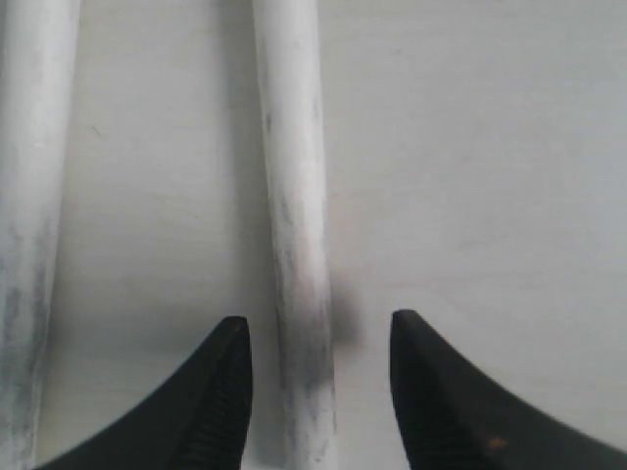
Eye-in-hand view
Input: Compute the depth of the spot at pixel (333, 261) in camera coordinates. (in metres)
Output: About 0.13 m.
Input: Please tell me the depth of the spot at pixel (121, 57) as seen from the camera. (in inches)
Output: Around 5 in.
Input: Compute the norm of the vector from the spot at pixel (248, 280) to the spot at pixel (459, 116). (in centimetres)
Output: ~7 cm
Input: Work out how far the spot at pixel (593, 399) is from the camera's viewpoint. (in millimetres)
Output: Around 139 mm.
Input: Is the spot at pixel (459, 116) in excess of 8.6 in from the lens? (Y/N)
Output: N.
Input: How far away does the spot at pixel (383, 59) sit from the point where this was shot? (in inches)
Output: I'd say 5 in.
